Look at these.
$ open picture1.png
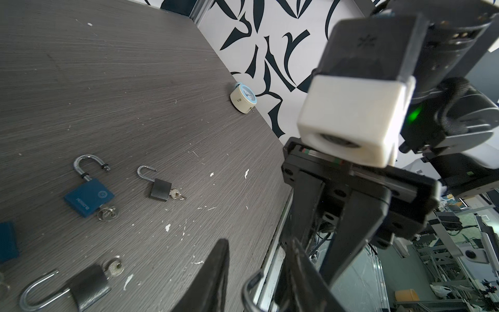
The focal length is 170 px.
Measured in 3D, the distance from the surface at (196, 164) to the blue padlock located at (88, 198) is 18.2 centimeters.
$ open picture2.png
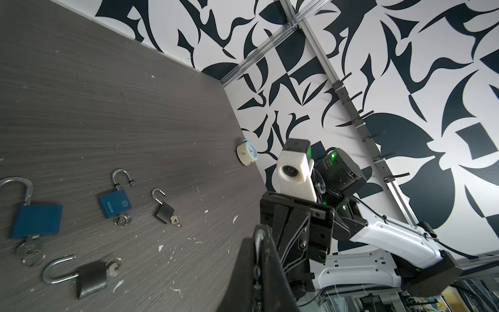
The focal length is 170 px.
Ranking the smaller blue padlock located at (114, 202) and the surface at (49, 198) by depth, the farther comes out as the smaller blue padlock located at (114, 202).
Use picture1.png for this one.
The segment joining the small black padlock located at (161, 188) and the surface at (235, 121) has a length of 31.9 centimeters.
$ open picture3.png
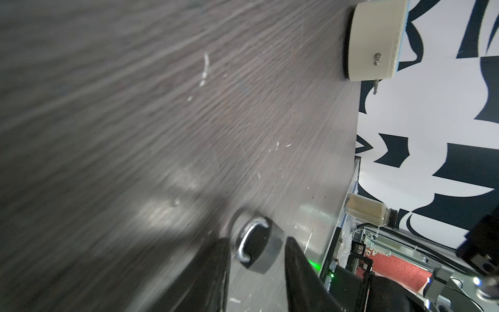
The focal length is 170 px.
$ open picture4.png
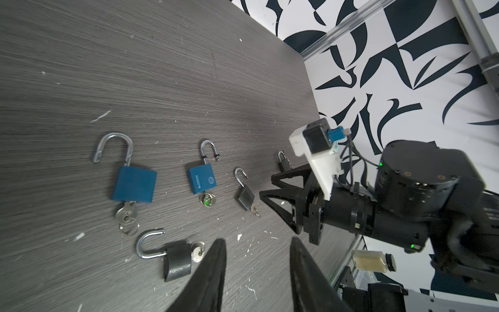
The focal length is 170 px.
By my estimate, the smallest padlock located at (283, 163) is 41.8 centimeters from the camera.
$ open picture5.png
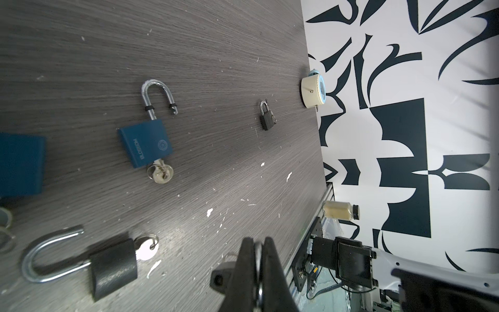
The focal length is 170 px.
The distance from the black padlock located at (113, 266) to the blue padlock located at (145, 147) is 9.1 centimeters.
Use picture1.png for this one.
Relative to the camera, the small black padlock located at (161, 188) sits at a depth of 29.8 centimeters.
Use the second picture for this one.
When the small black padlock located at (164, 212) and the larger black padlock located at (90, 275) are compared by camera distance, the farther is the small black padlock.
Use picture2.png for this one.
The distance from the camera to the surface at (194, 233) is 40.2 centimeters.
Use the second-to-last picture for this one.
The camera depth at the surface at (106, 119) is 20.2 centimeters.
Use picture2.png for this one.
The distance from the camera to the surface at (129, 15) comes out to 47.7 centimeters.
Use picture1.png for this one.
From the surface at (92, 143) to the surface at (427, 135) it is 43.0 centimeters.
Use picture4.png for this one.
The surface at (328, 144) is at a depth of 20.6 centimeters.
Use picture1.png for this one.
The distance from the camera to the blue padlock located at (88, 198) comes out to 22.8 centimeters.
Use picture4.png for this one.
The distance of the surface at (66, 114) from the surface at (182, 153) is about 12.1 centimeters.
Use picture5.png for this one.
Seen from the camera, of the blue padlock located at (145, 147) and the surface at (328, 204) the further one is the surface at (328, 204).
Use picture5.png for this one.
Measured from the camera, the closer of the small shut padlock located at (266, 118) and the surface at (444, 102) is the small shut padlock located at (266, 118).
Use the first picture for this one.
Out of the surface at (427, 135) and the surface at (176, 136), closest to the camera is the surface at (427, 135).
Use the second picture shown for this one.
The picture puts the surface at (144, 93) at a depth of 45.5 centimeters.
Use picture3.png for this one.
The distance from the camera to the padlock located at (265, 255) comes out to 11.4 centimeters.
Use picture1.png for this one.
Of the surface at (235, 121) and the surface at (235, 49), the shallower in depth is the surface at (235, 121).
